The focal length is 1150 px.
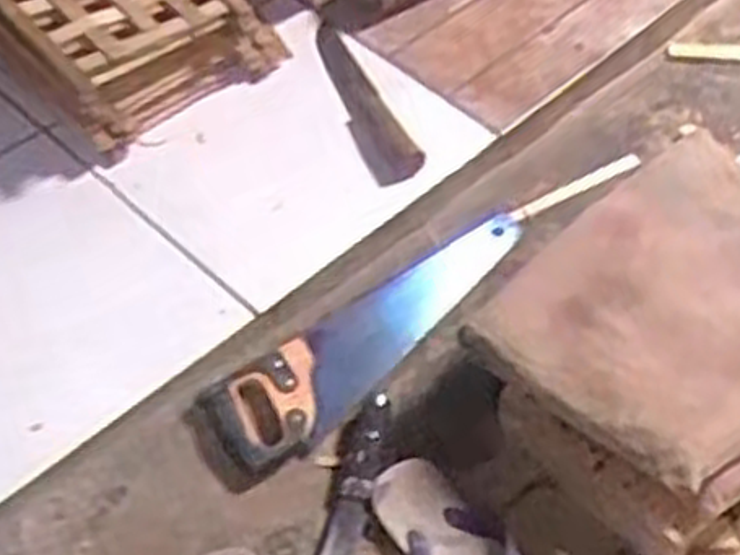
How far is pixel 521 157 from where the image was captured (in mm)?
1395

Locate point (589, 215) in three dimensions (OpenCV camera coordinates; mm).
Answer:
(227, -63, 1190)

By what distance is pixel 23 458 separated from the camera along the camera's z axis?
112.5 cm

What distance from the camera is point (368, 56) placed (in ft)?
4.58

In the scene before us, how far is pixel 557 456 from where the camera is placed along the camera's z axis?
3.811 ft

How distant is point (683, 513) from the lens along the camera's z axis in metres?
1.05

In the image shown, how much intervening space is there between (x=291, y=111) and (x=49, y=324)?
1.519 feet

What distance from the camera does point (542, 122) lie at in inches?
55.97

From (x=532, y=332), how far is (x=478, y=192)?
32.1 cm

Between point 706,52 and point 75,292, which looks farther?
point 706,52

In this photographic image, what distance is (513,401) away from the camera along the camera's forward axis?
118.0 centimetres

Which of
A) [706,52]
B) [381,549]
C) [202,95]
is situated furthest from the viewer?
[706,52]

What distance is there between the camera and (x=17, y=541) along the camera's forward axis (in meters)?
1.08

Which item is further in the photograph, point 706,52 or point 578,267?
point 706,52

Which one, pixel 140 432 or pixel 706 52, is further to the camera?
pixel 706 52

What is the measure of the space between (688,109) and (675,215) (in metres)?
0.33

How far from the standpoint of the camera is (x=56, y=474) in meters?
1.12

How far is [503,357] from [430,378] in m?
0.14

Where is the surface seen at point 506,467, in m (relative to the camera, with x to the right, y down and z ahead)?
(0.139, 0.193, 1.153)

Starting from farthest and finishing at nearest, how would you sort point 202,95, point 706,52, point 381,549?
point 706,52 > point 202,95 > point 381,549

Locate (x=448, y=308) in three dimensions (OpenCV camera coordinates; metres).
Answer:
(0.087, 0.035, 1.279)

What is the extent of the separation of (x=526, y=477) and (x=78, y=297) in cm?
49.5

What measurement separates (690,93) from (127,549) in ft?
2.97
